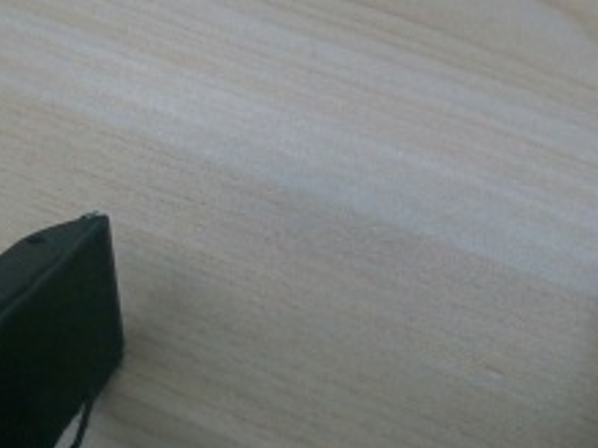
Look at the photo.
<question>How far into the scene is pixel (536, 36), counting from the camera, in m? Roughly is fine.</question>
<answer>0.12m</answer>
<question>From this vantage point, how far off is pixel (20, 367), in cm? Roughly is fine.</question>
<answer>6cm</answer>
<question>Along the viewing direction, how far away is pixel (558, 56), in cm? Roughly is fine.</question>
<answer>12cm</answer>
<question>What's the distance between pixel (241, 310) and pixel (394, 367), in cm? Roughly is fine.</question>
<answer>3cm</answer>
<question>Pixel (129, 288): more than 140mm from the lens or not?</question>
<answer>no</answer>
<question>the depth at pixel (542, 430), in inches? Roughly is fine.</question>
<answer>4in</answer>
